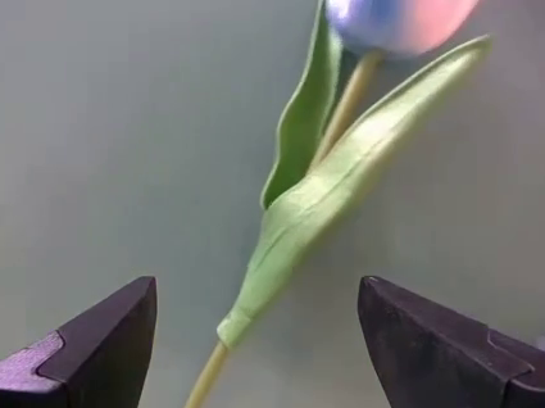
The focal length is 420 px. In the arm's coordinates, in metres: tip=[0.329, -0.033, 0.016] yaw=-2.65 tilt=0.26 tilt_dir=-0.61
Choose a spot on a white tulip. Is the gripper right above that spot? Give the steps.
White tulip: at (314, 193)
Spot straight below the gripper: (268, 297)
Offset right in the picture ~ 0.010 m
Offset up in the picture ~ 0.027 m
Picture right, in the arm's axes = (cos(yaw), sin(yaw)) = (cos(-2.65), sin(-2.65)) = (-0.882, -0.472)
Picture up, in the arm's axes = (-sin(yaw), cos(yaw)) = (0.472, -0.882)
Move = offset right * picture right + offset up * picture up = 0.010 * (-0.882, -0.472) + 0.027 * (0.472, -0.882) = (0.004, -0.029) m
Goal = tip + move = (0.329, -0.033) + (0.004, -0.029) = (0.333, -0.062) m
Distance to move = sqrt(0.004**2 + (-0.029)**2) = 0.029 m
Lined up (within 0.02 m)? 0.029 >= 0.02, so no
